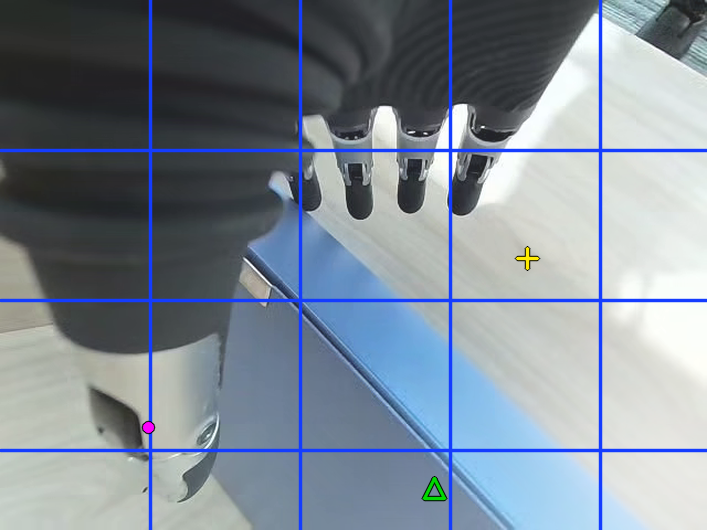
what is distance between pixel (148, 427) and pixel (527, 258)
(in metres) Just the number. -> 0.225
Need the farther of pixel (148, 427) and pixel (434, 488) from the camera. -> pixel (434, 488)
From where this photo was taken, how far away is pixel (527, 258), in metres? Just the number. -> 0.223
